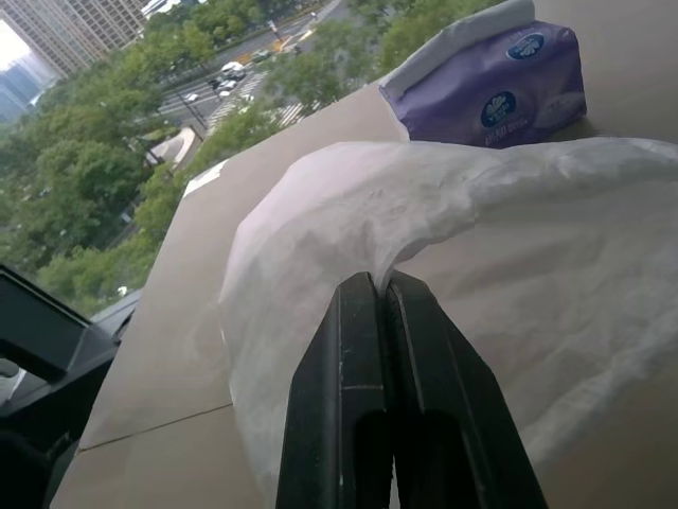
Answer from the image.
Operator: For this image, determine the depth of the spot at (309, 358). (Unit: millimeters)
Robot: About 69 millimeters.
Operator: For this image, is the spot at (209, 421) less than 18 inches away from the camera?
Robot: yep
